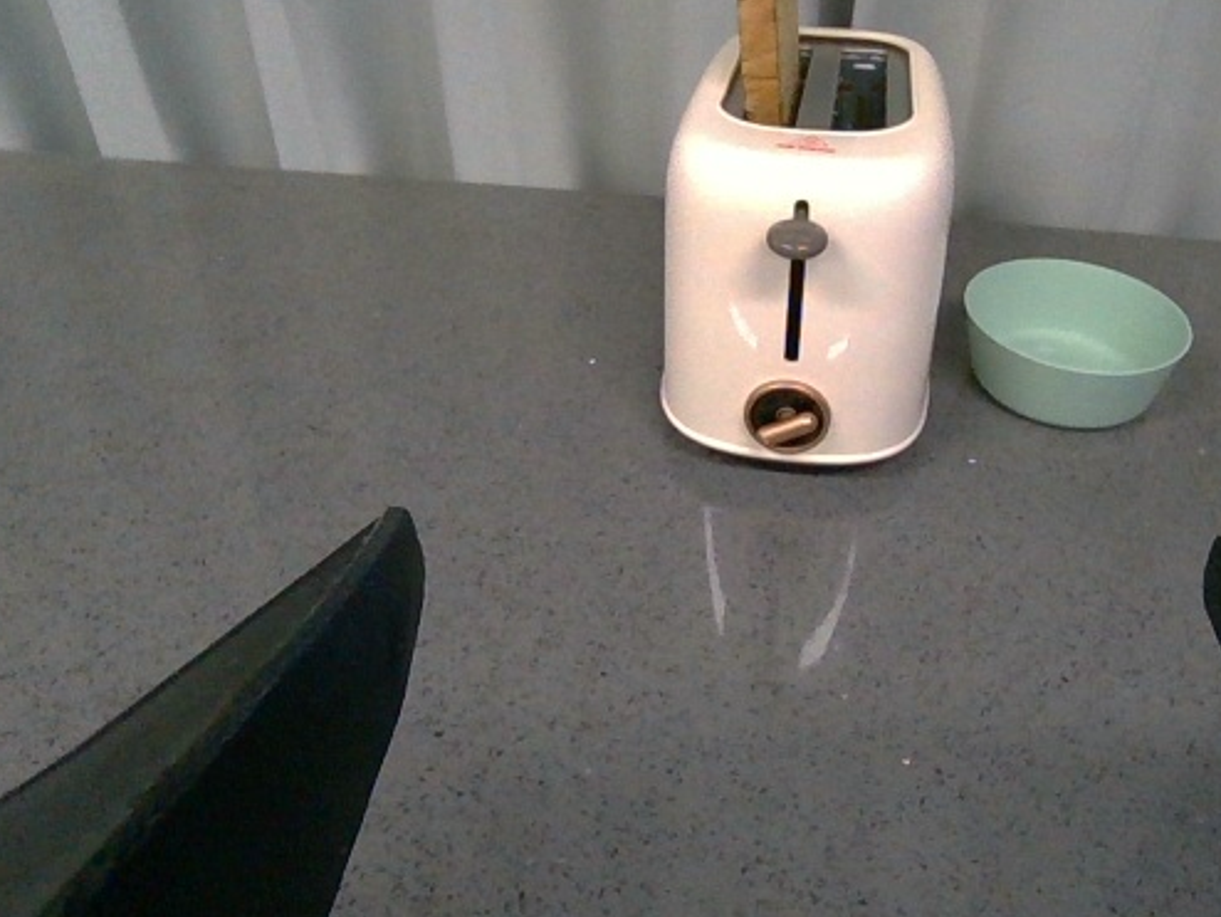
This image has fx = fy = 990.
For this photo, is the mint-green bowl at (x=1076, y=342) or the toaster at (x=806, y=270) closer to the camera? toaster
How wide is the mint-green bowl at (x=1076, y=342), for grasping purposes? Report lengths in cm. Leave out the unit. 11.4
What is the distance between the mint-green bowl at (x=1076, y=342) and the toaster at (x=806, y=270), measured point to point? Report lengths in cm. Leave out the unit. 25.2
